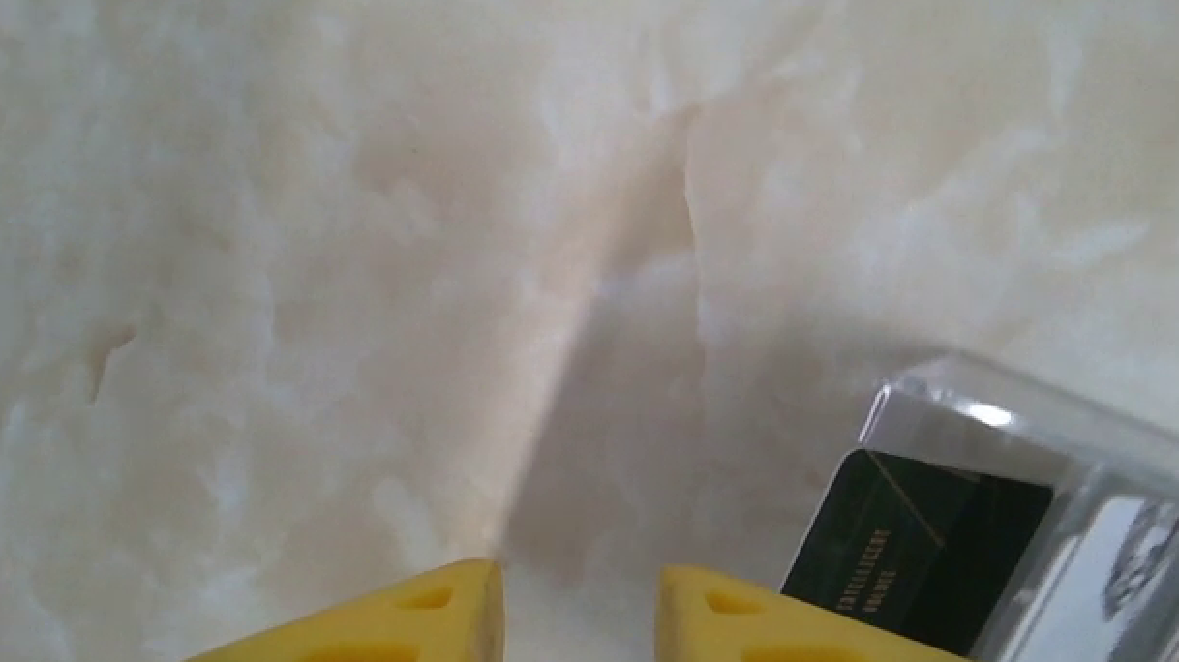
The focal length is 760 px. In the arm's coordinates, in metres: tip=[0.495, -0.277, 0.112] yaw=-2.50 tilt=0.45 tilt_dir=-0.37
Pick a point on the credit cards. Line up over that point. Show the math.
Credit cards: at (916, 539)
Spot straight below the gripper: (676, 437)
Offset right in the image ≈ 0.045 m
Offset up in the image ≈ -0.003 m
Image right, in the arm's axes = (cos(yaw), sin(yaw)) = (cos(-2.50), sin(-2.50)) = (-0.801, -0.598)
Image up, in the arm's axes = (-sin(yaw), cos(yaw)) = (0.598, -0.801)
Move = offset right × image right + offset up × image up = 0.045 × (-0.801, -0.598) + (-0.003) × (0.598, -0.801) = (-0.038, -0.025) m
Target = tip + move = (0.495, -0.277) + (-0.038, -0.025) = (0.457, -0.302) m
Length of the move = √((-0.038)² + (-0.025)²) = 0.045 m
Already lined up (within 0.02 m)? 0.045 ≥ 0.02, so no
